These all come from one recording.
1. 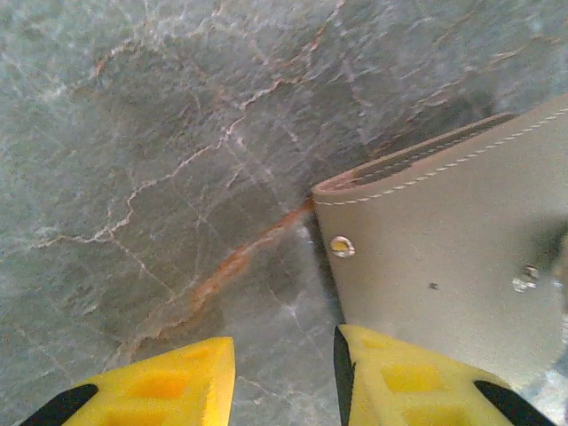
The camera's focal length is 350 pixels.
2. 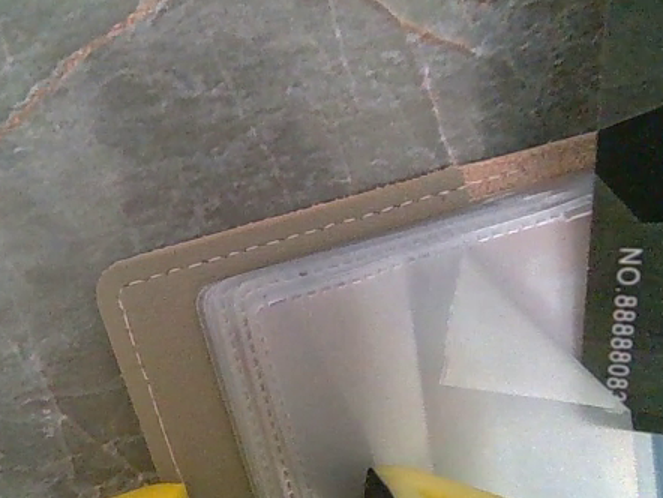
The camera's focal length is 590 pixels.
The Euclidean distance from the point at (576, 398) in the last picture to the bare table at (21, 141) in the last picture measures 9.3 cm.
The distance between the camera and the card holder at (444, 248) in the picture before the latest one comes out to 9.5 cm.
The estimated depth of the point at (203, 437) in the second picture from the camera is 9.3 cm.
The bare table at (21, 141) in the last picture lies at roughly 8.0 cm from the camera.
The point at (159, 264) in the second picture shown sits 8.8 cm from the camera.
